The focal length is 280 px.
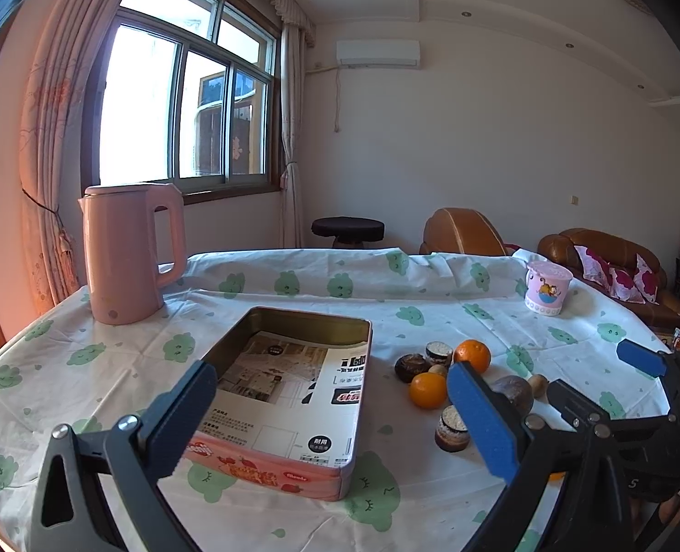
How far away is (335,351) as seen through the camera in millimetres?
328

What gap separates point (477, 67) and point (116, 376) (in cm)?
311.1

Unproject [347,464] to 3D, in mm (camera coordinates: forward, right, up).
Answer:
(139, 5, -112)

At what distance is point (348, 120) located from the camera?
2.353m

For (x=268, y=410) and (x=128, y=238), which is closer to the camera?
(x=268, y=410)

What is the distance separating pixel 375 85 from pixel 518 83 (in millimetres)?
1447

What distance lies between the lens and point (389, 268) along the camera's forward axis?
0.512 m

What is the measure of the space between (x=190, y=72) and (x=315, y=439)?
1896mm

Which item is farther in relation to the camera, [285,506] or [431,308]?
[431,308]

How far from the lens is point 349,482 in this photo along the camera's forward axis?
6.13 inches

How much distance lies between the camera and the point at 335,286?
1.586 feet

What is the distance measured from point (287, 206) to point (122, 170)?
153.5 cm

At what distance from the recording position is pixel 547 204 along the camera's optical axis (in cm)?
213.1

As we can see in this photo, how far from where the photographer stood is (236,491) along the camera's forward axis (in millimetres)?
146

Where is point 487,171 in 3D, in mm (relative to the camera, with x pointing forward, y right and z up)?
(2209, 1371, 978)

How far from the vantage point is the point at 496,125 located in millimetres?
2040

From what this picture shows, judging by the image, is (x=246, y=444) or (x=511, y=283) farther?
(x=511, y=283)

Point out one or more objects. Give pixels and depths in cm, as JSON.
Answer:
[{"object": "pink kettle", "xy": [128, 254], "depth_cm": 33.4}, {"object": "open pink tin", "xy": [353, 455], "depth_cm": 14.8}]
